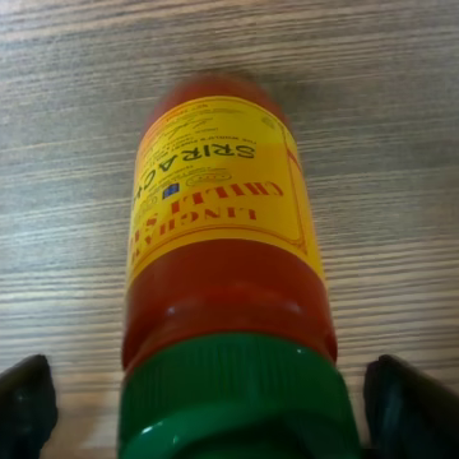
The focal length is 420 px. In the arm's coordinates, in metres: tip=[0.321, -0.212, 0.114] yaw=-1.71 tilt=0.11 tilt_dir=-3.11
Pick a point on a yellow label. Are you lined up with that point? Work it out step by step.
Yellow label: at (213, 208)
Spot straight below the gripper: (210, 161)
Gap right in the image: about 0.001 m
Gap up in the image: about 0.032 m (measured parallel to the ground, though from here the point appears below the landing spot)
Image right, in the arm's axes = (cos(yaw), sin(yaw)) = (cos(-1.71), sin(-1.71)) = (-0.139, -0.990)
Image up, in the arm's axes = (-sin(yaw), cos(yaw)) = (0.990, -0.139)
Move = gap right * image right + gap up * image up = 0.001 * (-0.139, -0.990) + 0.032 * (0.990, -0.139) = (0.032, -0.005) m
Goal = tip + move = (0.321, -0.212) + (0.032, -0.005) = (0.353, -0.217) m
Distance to move = sqrt(0.032^2 + (-0.005)^2) = 0.032 m
Lined up (within 0.02 m)? 0.032 >= 0.02, so no
